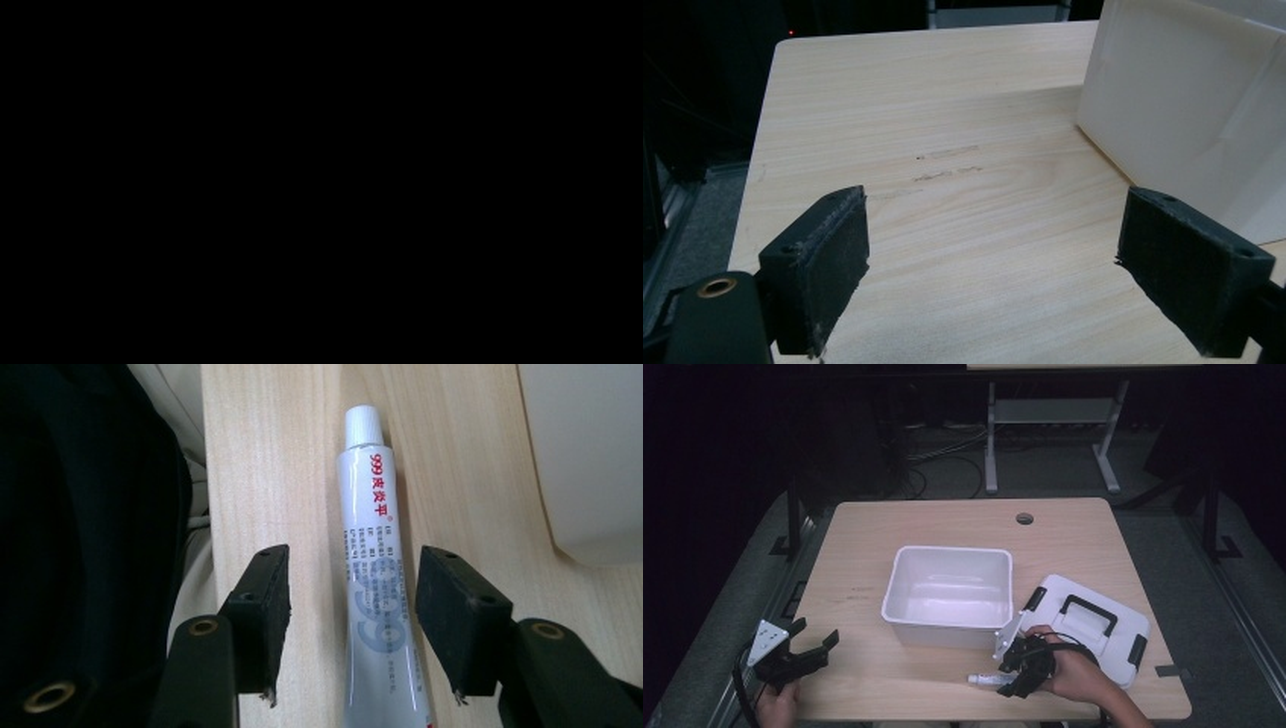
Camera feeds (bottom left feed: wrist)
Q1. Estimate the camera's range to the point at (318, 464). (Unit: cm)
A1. 14.1 centimeters

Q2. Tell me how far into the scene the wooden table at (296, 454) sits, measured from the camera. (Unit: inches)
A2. 5.7 inches

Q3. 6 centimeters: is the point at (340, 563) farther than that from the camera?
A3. yes

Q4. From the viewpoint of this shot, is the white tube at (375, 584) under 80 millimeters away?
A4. no

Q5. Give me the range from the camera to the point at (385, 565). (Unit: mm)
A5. 113 millimeters

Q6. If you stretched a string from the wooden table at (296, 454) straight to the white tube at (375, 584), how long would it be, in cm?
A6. 6.8 centimeters

